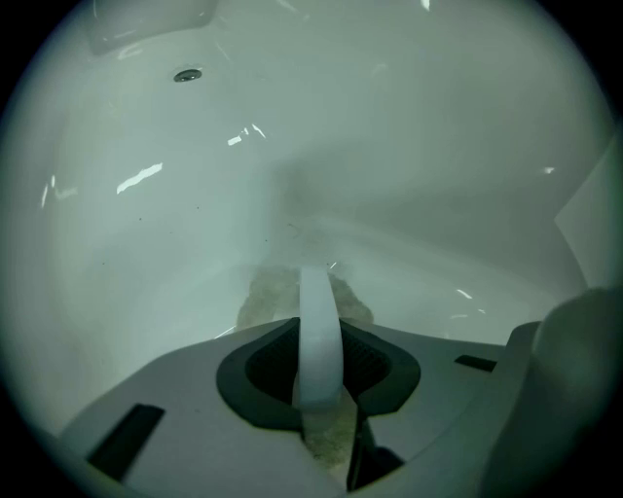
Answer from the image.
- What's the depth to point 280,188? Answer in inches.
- 7.9 inches
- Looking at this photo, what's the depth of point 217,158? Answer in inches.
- 7.0 inches
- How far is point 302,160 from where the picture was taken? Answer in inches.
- 8.0 inches
